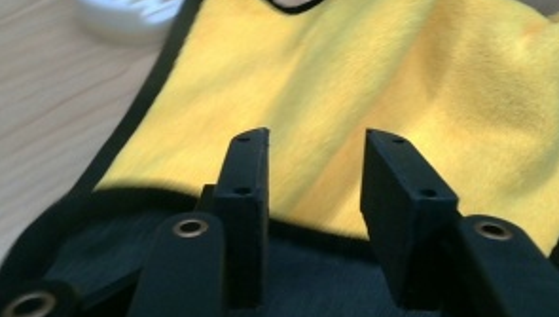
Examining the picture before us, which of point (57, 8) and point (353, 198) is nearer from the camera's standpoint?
point (353, 198)

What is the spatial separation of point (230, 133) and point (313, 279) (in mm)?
80

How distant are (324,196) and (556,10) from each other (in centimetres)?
28.2

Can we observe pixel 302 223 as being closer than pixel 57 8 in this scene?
Yes

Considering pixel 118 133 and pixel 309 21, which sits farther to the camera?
pixel 309 21

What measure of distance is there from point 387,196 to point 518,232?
0.94 inches

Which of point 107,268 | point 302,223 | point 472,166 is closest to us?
point 107,268

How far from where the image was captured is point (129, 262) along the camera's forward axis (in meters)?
0.16

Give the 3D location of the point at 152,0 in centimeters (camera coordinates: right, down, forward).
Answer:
(-7.6, -9.5, 24.3)

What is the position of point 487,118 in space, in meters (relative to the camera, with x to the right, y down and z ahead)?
(0.105, -0.020, 0.208)

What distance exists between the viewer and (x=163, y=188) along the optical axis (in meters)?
0.18

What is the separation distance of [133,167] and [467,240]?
152 mm

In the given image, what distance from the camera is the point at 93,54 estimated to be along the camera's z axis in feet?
0.74

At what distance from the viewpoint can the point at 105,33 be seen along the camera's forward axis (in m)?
0.23

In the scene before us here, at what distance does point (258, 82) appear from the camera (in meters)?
0.22

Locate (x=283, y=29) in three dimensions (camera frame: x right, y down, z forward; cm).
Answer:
(0.2, -8.1, 25.5)

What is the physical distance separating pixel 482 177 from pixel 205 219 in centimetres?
16.6

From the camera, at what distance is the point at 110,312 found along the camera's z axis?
6.4 cm

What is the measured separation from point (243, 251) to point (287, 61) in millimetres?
171

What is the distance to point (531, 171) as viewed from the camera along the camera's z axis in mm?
199

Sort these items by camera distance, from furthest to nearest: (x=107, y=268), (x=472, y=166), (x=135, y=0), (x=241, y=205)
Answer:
(x=135, y=0) > (x=472, y=166) > (x=107, y=268) > (x=241, y=205)

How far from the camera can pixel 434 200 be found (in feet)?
0.23

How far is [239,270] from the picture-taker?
0.08 metres
